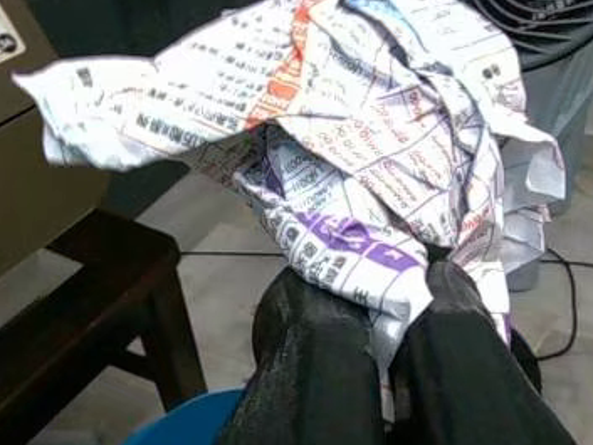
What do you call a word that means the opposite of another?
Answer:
An antonym
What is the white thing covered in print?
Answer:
It is a crumpled sheet of printed paper.
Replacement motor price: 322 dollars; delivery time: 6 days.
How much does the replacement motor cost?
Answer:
322 dollars
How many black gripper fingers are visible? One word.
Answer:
Two
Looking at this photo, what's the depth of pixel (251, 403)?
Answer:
That's 6.5 cm.
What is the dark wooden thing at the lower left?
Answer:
A stool or small table
